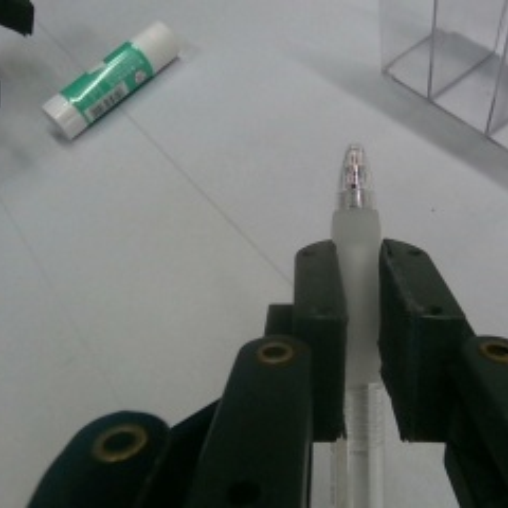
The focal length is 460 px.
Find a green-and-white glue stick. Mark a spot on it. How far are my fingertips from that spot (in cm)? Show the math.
Where the fingertips would meet: pixel (353, 280), depth ≈ 11.2 cm
Green-and-white glue stick: pixel (111, 79), depth ≈ 28.9 cm
Ahead = object depth - fingertip depth = 28.9 - 11.2 = 17.7 cm
Right of the fingertips ≈ -13.9 cm
Down from the fingertips ≈ -11.6 cm
Distance = √(ahead² + right² + down²) = √(17.7² + (-13.9)² + (-11.6)²) = 25.3 cm
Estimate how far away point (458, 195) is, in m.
0.232
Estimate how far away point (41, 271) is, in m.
0.245
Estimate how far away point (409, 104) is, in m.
0.269
